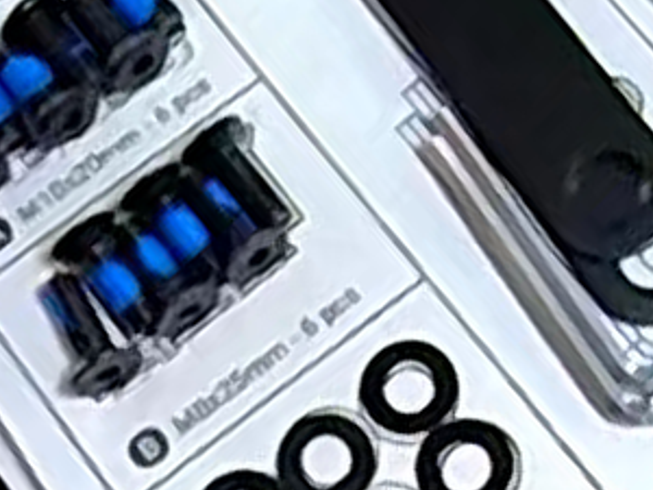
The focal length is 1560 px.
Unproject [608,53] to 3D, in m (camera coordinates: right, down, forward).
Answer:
(0.061, -0.041, 0.333)

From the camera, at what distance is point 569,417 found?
0.313 meters

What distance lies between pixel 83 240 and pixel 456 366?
8.0cm

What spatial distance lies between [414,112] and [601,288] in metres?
0.056

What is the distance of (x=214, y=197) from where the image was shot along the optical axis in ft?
1.082

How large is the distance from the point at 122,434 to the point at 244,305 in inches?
1.41

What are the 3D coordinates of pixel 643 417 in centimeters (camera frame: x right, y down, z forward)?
(6.3, 3.4, 30.8)

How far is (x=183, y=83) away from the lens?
1.143ft

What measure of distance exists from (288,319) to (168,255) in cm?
2.8

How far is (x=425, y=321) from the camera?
0.323m

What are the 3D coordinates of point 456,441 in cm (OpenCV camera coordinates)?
(2.6, 4.0, 31.5)

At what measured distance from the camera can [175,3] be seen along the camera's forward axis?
1.149ft

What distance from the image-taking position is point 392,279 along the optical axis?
32.7 cm

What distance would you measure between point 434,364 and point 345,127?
0.183 feet

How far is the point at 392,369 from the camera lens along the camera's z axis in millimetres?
321

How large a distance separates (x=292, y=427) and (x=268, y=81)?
0.253 feet

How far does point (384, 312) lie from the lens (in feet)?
1.069

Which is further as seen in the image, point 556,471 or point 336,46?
point 336,46

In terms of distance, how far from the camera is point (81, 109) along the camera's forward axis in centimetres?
34.2
